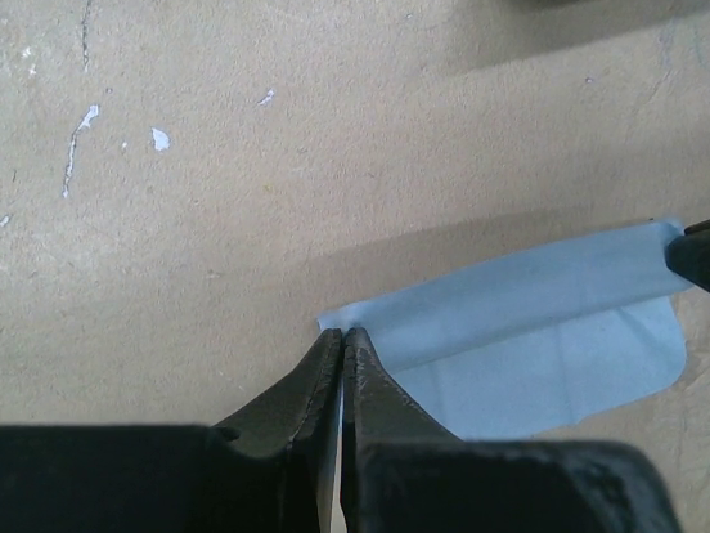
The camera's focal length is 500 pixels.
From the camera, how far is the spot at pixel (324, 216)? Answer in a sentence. The spot at pixel (324, 216) is at a depth of 6.8 inches.
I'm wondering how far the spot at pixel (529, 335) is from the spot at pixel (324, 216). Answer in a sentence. The distance of the spot at pixel (324, 216) from the spot at pixel (529, 335) is about 3.5 inches.
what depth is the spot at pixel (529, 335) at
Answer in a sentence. The spot at pixel (529, 335) lies at roughly 7.3 inches from the camera.
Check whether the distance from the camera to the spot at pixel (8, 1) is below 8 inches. yes
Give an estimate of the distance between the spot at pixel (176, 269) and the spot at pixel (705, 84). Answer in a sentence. The distance of the spot at pixel (176, 269) from the spot at pixel (705, 84) is about 8.2 inches.
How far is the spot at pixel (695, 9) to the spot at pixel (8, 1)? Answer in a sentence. The spot at pixel (695, 9) and the spot at pixel (8, 1) are 9.4 inches apart.
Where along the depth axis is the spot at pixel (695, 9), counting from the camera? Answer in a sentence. In this image, the depth of the spot at pixel (695, 9) is roughly 7.2 inches.
